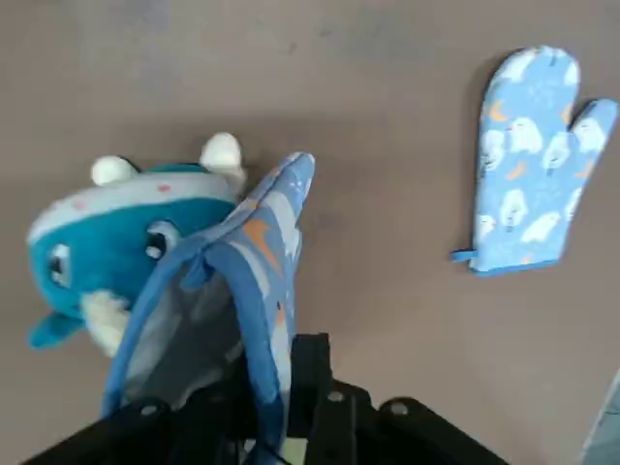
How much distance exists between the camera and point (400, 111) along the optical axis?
39.0 cm

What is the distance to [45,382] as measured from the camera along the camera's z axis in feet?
1.427

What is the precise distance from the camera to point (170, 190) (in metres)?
0.231

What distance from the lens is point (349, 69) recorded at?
0.363 m

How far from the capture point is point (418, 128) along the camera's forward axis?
0.401m

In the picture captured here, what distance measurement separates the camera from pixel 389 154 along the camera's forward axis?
1.335 ft

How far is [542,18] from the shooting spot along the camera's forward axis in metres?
0.380

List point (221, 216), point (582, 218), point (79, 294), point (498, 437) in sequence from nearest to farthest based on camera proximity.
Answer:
point (79, 294)
point (221, 216)
point (582, 218)
point (498, 437)

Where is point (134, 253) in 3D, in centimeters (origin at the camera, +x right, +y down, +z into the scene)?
(-10.1, 0.9, 21.0)

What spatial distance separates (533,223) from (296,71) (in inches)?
13.21

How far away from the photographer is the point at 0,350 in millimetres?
408

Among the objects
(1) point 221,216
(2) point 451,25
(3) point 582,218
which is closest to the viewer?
(1) point 221,216

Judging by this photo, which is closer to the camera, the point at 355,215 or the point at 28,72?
the point at 28,72

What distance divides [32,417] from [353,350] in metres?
0.404

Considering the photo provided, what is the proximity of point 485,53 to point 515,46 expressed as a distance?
3.4 cm

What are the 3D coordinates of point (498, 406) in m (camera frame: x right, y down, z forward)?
(0.309, 0.283, 0.619)

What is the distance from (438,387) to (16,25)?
2.122ft

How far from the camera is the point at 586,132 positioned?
42.5 centimetres

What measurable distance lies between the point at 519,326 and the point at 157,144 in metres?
0.543

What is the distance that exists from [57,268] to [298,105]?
0.825ft

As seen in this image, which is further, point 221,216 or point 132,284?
point 221,216

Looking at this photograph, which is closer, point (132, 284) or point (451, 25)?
point (132, 284)

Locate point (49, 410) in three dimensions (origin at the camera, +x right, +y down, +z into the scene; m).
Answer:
(-0.320, 0.212, 0.452)
